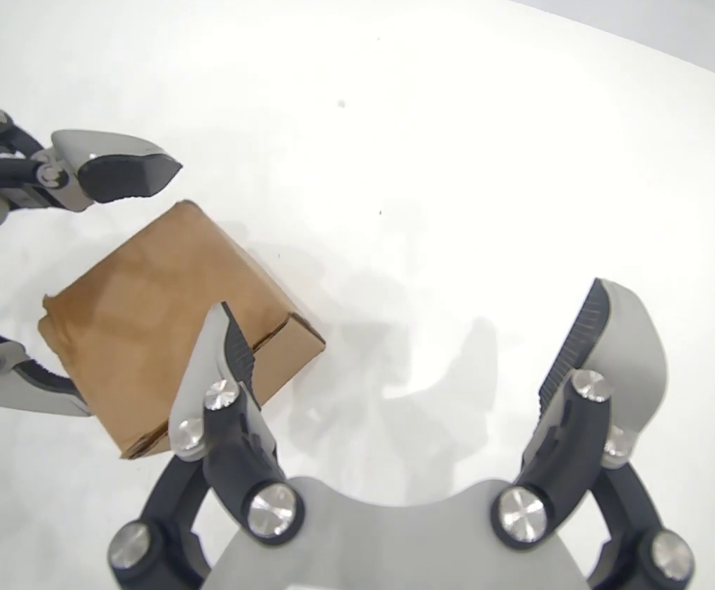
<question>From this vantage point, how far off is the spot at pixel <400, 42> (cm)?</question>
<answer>Approximately 28.6 cm.</answer>
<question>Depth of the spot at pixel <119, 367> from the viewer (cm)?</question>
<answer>12.3 cm or so.</answer>
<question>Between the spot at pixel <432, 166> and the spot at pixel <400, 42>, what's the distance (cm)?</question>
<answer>approx 13.5 cm</answer>
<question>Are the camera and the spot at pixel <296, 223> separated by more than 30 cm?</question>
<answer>no</answer>
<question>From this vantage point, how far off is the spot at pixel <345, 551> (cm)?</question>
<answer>Looks like 5.5 cm.</answer>
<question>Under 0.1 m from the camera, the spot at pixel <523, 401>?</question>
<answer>no</answer>
